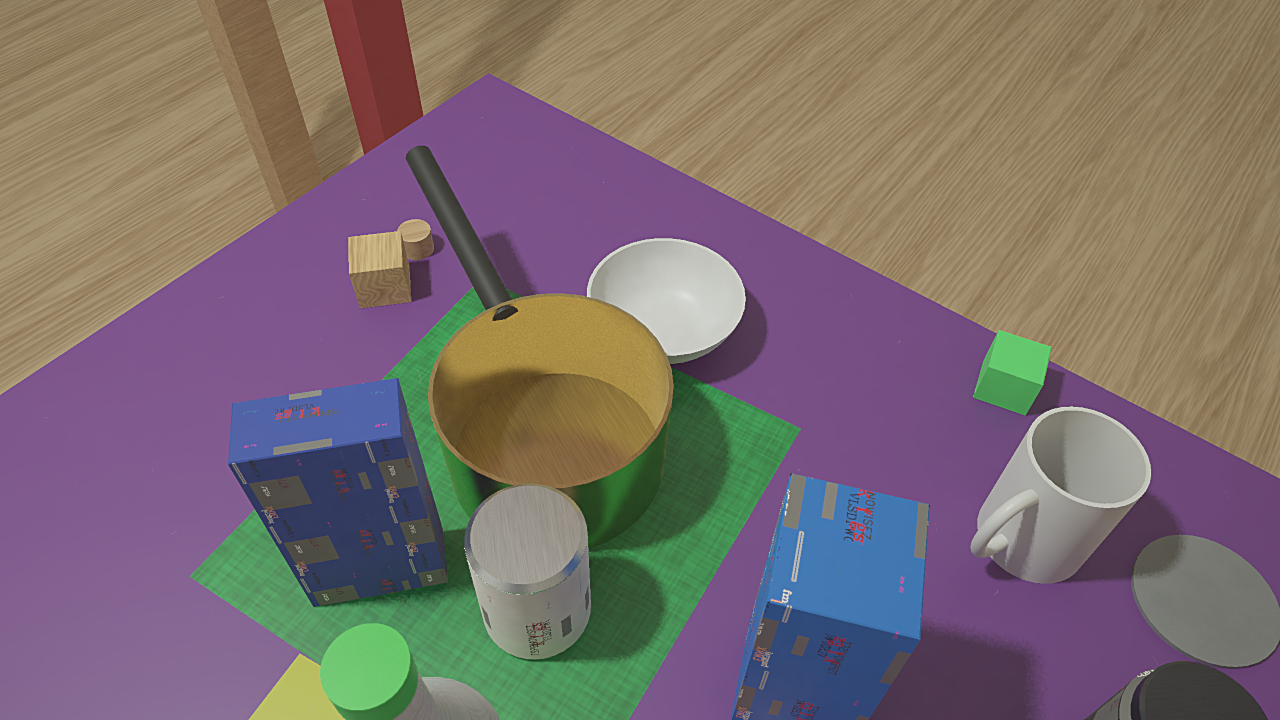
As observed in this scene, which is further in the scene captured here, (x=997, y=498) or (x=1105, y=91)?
(x=1105, y=91)

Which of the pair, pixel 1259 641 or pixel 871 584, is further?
pixel 1259 641

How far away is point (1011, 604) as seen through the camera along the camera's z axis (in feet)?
2.161

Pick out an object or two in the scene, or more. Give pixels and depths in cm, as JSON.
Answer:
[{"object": "block", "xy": [1012, 372], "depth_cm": 73.5}, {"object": "coaster", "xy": [1206, 601], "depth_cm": 65.9}]

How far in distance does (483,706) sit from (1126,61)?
8.892ft

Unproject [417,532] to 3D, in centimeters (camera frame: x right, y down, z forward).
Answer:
(-14.2, 11.0, 59.9)

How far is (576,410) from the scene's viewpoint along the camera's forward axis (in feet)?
2.461

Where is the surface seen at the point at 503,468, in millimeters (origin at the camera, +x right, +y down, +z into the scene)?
(-104, 83, 715)

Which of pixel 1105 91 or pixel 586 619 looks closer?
pixel 586 619

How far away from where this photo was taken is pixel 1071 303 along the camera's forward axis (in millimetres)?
1975

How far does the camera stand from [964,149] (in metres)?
2.288

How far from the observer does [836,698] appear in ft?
1.678

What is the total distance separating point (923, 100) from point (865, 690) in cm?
217.8

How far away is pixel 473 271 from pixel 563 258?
16.2 centimetres

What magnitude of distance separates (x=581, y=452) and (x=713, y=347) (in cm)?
13.4

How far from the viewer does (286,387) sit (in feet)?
2.505

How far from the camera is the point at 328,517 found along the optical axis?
0.563 metres

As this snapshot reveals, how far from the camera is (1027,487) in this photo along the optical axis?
0.615 meters
